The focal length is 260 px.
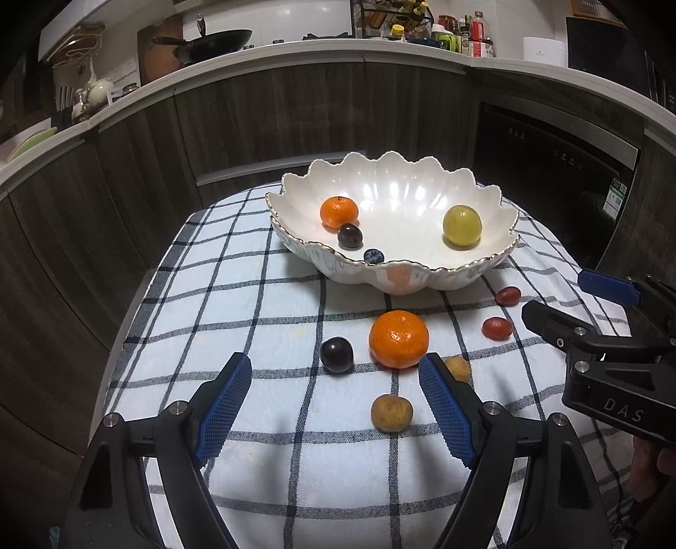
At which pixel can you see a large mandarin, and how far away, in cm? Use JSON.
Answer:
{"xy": [398, 339], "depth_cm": 17.0}

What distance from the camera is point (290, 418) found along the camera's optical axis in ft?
0.53

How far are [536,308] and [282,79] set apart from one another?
809 millimetres

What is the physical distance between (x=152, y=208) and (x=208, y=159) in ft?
0.99

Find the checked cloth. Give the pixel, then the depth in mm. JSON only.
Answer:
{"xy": [262, 296], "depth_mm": 250}

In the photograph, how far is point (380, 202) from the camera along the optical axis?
0.36 meters

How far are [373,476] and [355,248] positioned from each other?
225mm

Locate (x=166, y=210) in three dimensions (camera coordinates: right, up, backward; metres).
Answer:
(-0.623, 0.288, -0.784)

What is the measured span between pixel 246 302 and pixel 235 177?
0.69 m

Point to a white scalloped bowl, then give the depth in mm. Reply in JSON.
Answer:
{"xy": [393, 203], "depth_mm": 361}

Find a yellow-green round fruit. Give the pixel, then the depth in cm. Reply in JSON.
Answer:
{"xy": [462, 225], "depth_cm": 25.7}

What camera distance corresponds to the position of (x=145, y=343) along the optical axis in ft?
0.68

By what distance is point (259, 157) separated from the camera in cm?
73.2

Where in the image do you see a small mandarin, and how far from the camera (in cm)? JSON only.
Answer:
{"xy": [339, 212], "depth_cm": 29.6}

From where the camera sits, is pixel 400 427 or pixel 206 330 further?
pixel 206 330

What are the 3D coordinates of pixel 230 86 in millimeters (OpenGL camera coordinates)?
(-308, 592, -548)

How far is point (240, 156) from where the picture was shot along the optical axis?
2.357 ft

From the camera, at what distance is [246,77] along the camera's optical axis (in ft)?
1.77

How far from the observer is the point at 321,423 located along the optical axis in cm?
15.9

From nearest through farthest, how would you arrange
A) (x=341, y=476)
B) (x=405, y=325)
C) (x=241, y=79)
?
1. (x=341, y=476)
2. (x=405, y=325)
3. (x=241, y=79)

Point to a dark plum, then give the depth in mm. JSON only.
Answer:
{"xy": [350, 235], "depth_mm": 277}

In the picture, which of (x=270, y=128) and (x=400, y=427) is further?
(x=270, y=128)

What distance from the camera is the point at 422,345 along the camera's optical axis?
6.69 inches
